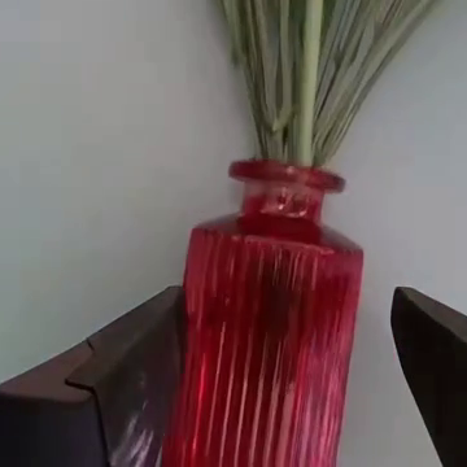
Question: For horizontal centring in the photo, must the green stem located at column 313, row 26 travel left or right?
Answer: Left

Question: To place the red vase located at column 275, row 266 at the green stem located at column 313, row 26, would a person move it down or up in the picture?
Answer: Up

